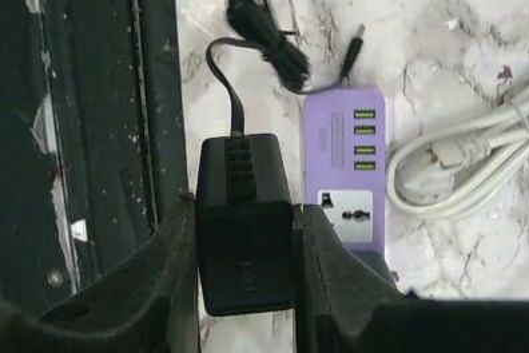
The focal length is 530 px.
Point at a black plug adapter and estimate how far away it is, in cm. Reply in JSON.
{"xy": [243, 206], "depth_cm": 13.2}
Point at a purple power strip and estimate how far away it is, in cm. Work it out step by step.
Position in the image: (345, 119)
Edge pixels: (305, 171), (385, 171)
Size in pixels = 385 − 305 = 80 px
Actual size ≈ 4.9 cm
Depth = focal length × actual size / size in pixels = 530 × 4.9 / 80 = 32.5 cm
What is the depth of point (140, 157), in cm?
36.8
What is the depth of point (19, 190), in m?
0.38
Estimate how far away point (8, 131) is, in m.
0.37
